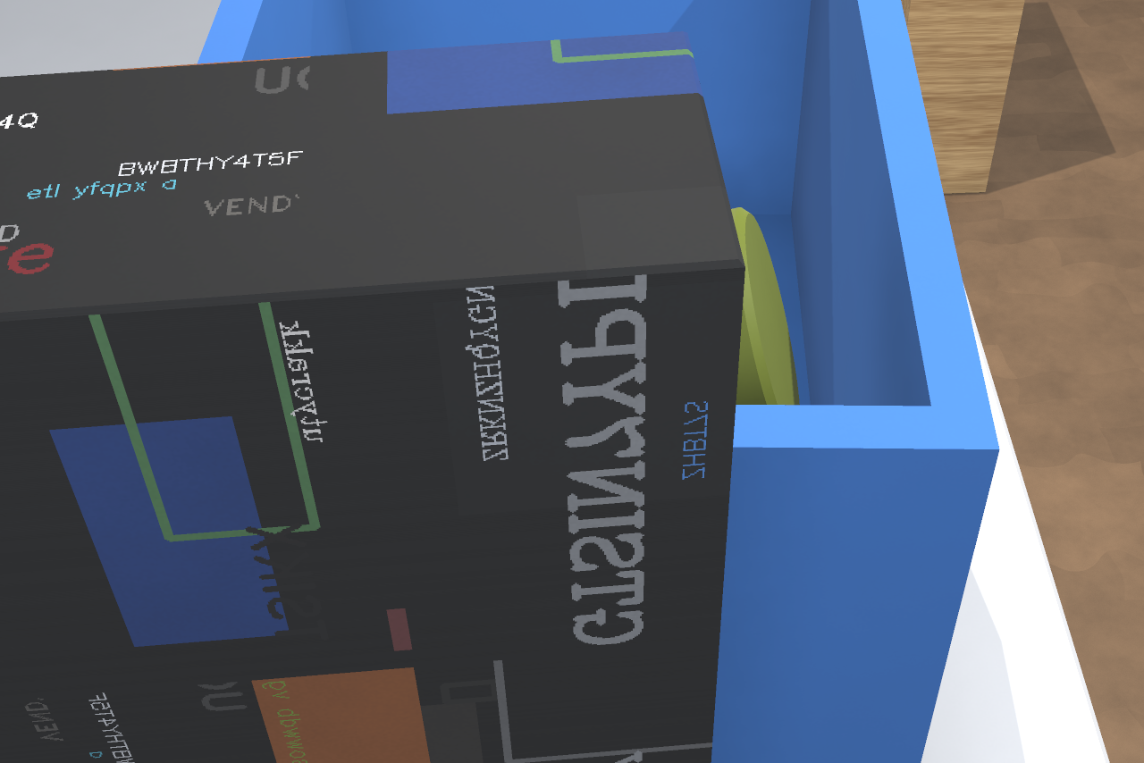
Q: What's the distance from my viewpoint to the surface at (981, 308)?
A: ~174.4 centimetres
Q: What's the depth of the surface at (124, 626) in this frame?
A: ~23.6 centimetres
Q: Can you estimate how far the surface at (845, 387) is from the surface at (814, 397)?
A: ~8.2 centimetres
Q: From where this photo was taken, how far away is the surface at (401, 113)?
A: ~21.9 centimetres
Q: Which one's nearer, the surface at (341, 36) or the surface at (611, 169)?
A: The surface at (611, 169)
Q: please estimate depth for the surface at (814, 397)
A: ~54.4 centimetres
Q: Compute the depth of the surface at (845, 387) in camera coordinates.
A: ~46.3 centimetres
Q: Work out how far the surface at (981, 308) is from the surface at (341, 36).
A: ~130.1 centimetres
